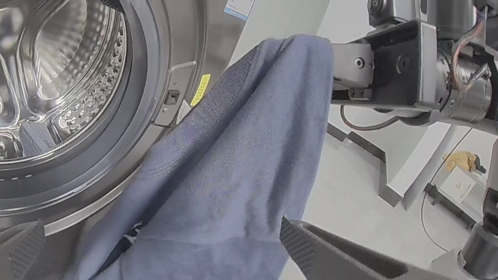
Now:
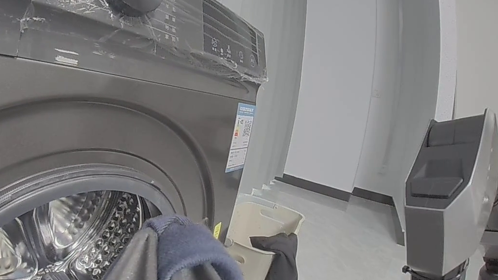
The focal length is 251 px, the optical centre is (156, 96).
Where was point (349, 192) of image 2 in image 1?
[346, 134]
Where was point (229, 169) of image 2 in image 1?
[229, 10]
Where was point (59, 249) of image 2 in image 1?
[42, 100]
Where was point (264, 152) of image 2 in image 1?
hidden
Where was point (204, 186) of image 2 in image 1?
[196, 11]
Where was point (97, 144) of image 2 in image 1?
out of view
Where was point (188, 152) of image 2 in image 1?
out of view
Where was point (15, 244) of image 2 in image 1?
out of view
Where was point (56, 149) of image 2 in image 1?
out of view
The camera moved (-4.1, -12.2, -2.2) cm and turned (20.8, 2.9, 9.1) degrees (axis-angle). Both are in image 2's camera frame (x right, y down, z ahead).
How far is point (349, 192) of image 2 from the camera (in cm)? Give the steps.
Same point in image 1: (346, 134)
Lens distortion: too large to triangulate
Depth ≈ 185.8 cm
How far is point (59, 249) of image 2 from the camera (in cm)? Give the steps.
Same point in image 1: (42, 100)
Lens distortion: too large to triangulate
Depth ≈ 51.6 cm
